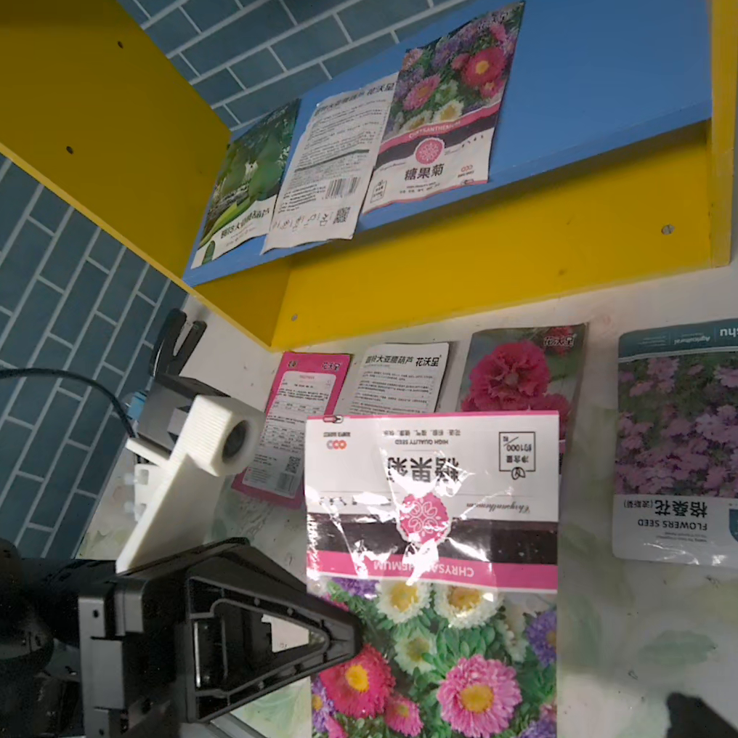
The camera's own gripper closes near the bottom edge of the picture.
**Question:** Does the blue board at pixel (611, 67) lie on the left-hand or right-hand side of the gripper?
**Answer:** Right, that's it.

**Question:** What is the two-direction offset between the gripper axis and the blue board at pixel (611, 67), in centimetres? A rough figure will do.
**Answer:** Move the gripper 13 centimetres right and 15 centimetres up.

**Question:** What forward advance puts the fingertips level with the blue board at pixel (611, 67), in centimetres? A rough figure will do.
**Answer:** Roughly 33 centimetres ahead of the tips.

